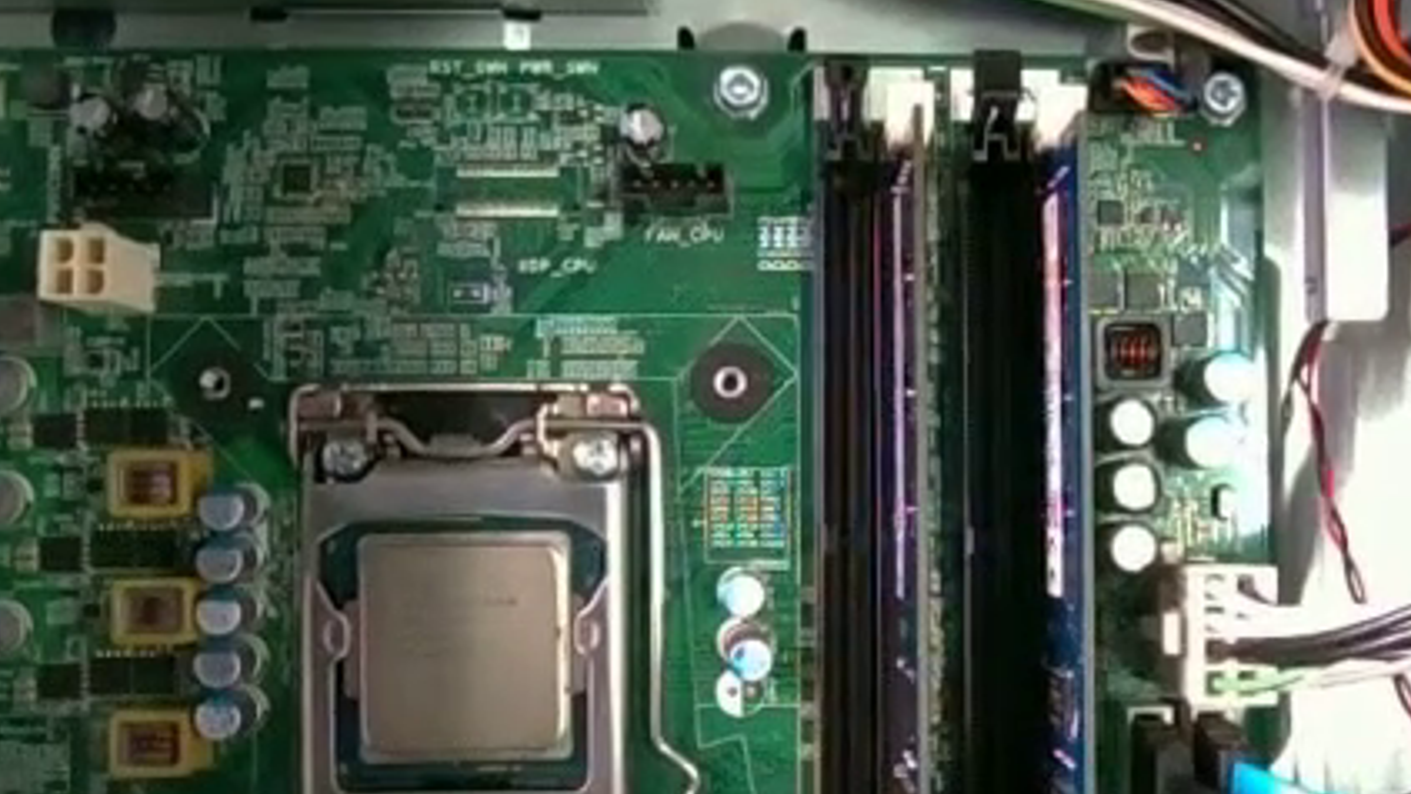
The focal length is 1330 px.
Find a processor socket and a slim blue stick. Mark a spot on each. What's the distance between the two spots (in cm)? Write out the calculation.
Processor socket: pixel (461, 648), depth ≈ 18.7 cm
Slim blue stick: pixel (1062, 548), depth ≈ 17.7 cm
Offset across the image ≈ 8.5 cm
Depth offset = 18.7 − 17.7 = 1.0 cm
Distance = √(offset across the image² + depth offset²) = √(8.5² + 1.0²) = 8.6 cm
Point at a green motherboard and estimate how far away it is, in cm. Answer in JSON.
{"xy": [291, 181], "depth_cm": 19.3}
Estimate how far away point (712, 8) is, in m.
0.207
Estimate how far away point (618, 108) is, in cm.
19.6
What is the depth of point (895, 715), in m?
0.190
